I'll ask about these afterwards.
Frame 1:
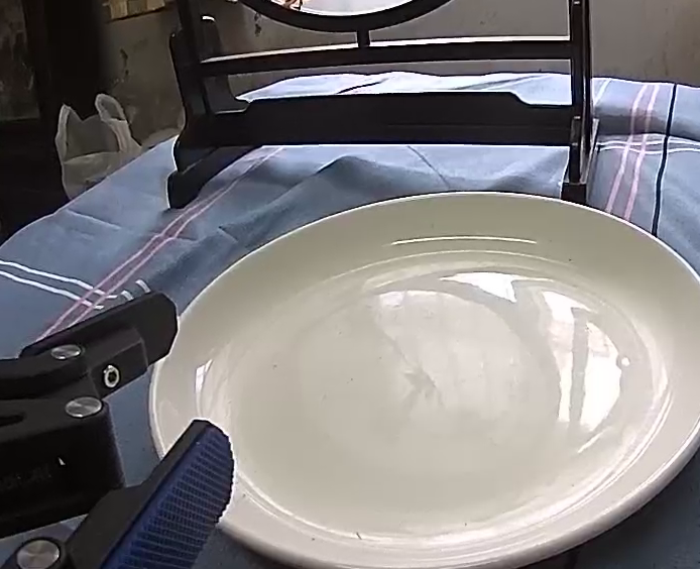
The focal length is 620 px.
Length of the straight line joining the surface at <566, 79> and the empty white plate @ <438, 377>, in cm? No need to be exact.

about 47 cm

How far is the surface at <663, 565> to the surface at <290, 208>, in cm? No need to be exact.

about 36 cm

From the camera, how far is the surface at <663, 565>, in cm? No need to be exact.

about 18 cm

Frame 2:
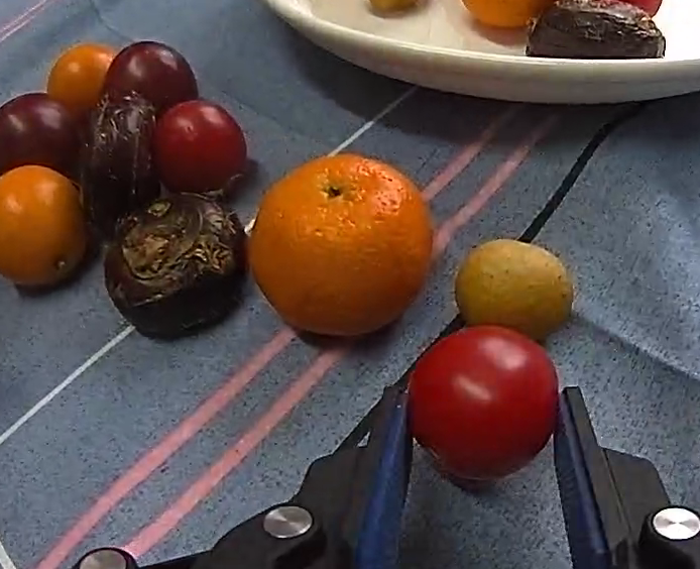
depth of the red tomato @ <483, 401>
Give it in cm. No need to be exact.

about 11 cm

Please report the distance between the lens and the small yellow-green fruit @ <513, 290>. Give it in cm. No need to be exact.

about 14 cm

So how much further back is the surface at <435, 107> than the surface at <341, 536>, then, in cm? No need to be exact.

about 12 cm

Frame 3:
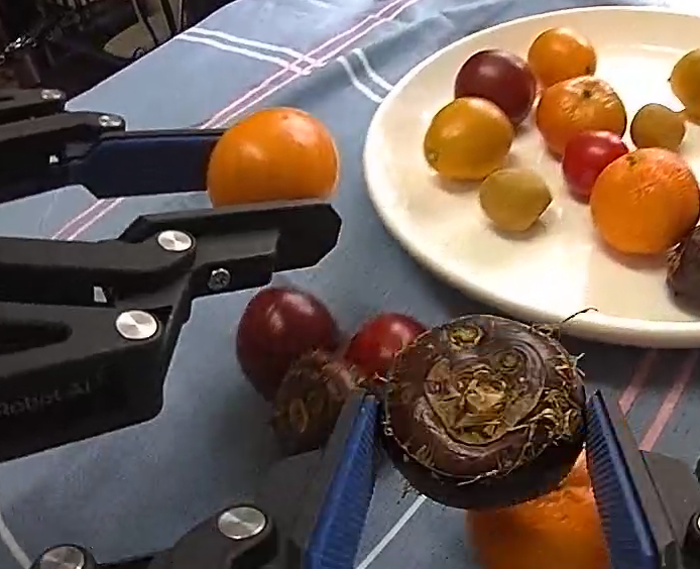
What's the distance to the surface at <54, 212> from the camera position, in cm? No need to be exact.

about 37 cm

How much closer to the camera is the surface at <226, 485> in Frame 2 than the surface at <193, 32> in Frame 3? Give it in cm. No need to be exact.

37 cm

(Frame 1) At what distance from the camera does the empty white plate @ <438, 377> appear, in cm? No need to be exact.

about 28 cm

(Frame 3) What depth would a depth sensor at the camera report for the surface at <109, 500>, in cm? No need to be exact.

about 21 cm

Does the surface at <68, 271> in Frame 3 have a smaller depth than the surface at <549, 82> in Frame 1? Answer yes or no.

yes

